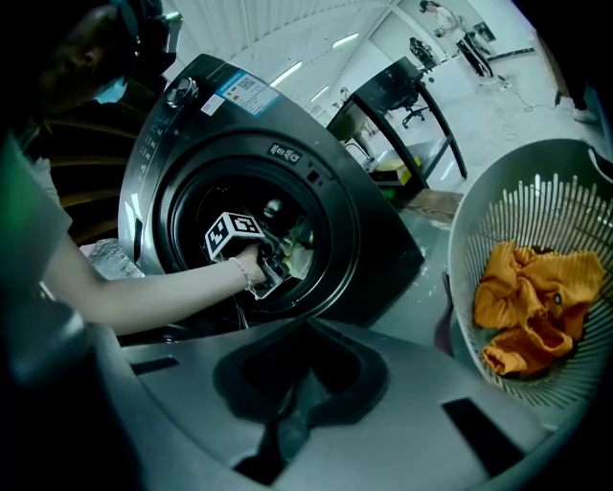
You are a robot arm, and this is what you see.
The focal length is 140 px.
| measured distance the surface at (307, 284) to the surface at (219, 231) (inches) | 9.7 |
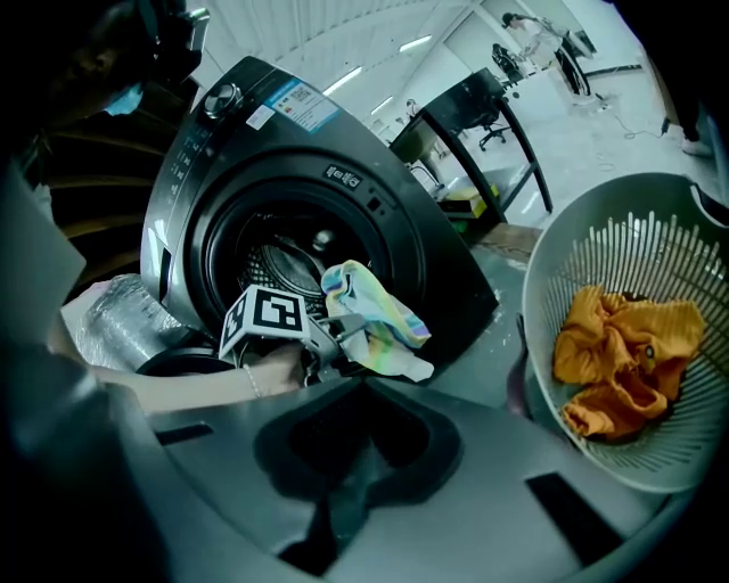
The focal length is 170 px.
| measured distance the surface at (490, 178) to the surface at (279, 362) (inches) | 47.5 |
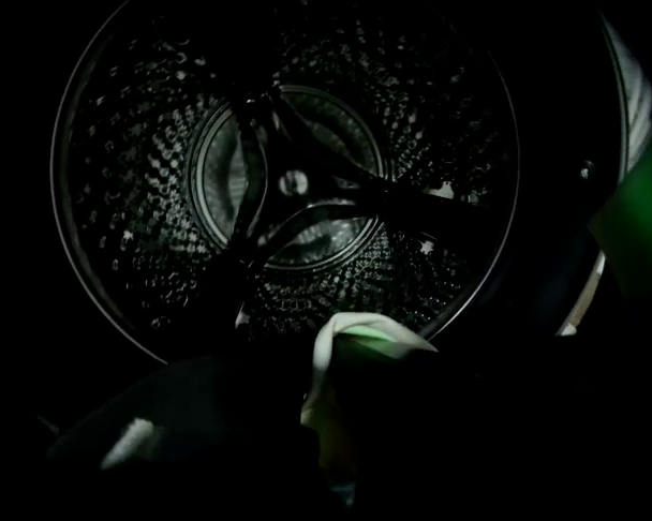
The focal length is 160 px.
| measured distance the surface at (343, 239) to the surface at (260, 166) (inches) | 11.6 |
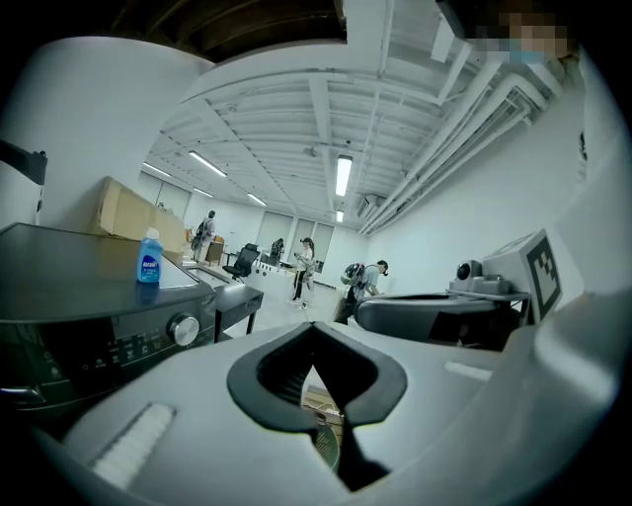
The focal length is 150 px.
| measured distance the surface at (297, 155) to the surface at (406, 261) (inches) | 101.5 |
